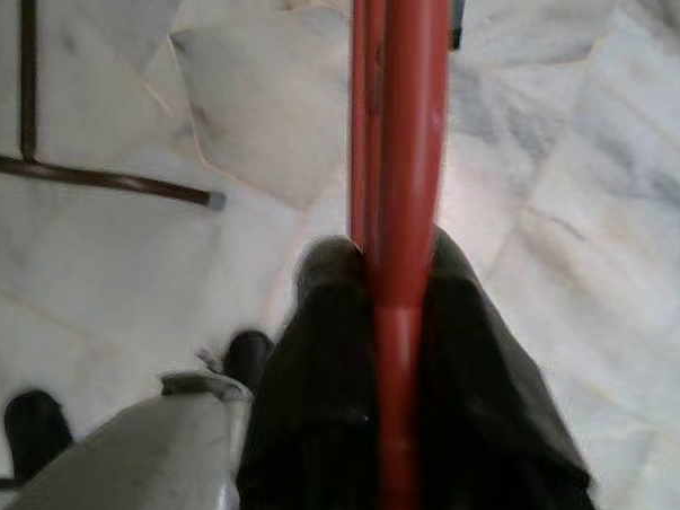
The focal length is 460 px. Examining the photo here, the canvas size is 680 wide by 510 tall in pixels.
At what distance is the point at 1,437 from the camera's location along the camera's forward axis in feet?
1.960

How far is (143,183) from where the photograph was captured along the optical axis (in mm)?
545

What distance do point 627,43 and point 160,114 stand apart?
28.89 inches

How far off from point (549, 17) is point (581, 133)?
195mm

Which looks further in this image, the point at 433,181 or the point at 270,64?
the point at 270,64

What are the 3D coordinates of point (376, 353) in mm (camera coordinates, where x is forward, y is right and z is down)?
(66, 5, 14)

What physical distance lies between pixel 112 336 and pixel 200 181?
0.245m

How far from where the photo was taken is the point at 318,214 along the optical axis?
2.134ft

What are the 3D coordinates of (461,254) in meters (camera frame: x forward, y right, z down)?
(0.078, 0.021, 0.000)

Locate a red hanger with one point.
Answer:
[400,128]

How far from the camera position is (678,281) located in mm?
687

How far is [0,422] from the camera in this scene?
599 millimetres

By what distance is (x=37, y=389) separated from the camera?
1.987 feet

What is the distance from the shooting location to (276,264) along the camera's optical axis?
2.098 feet

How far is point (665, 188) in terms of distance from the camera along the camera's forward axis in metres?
0.699

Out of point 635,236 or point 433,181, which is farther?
point 635,236

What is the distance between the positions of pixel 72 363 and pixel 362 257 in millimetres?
665
